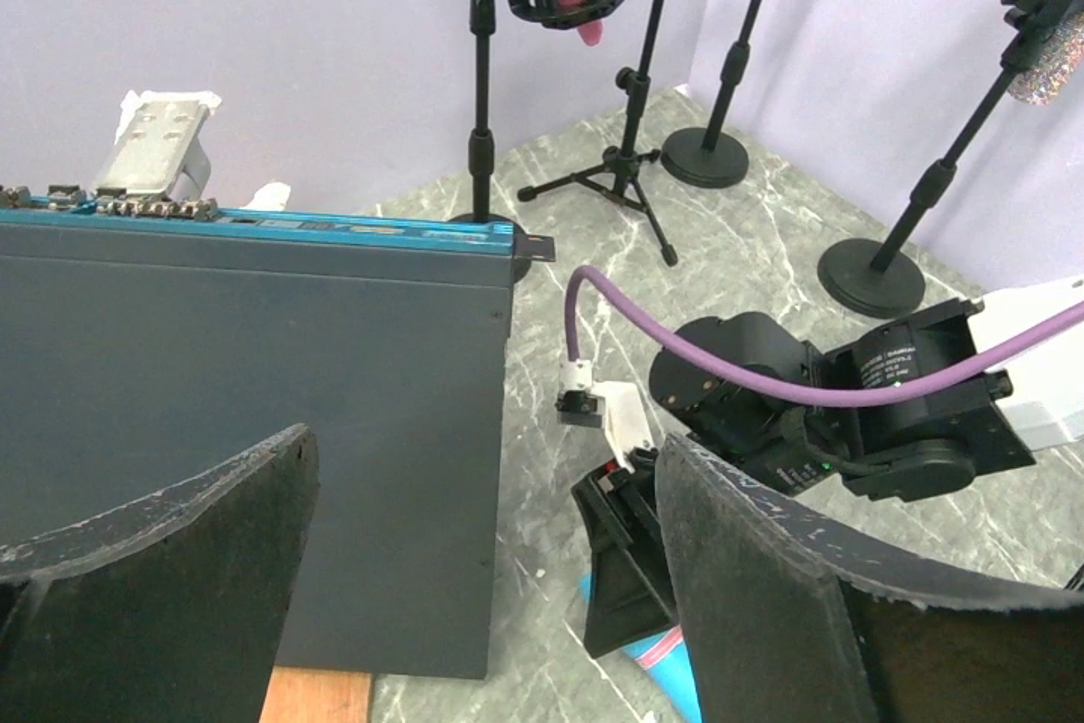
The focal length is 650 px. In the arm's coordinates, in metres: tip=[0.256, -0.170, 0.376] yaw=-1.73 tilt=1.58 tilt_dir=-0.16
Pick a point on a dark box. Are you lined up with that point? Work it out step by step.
Dark box: pixel (178, 347)
Spot straight below the gripper: below the image
Gap right in the image ≈ -0.158 m
Gap up in the image ≈ 0.132 m
Image right, in the arm's axes = (cos(yaw), sin(yaw)) = (cos(-1.73), sin(-1.73)) = (-0.159, -0.987)
Image up, in the arm's axes = (-sin(yaw), cos(yaw)) = (0.987, -0.159)
Move = gap right × image right + gap up × image up = -0.158 × (-0.159, -0.987) + 0.132 × (0.987, -0.159) = (0.155, 0.135) m
New position = tip + move = (0.256, -0.170) + (0.155, 0.135) = (0.411, -0.035) m
Length of the move = √(0.155² + 0.135²) = 0.206 m
Lined up (within 0.02 m)? 0.206 ≥ 0.02, so no
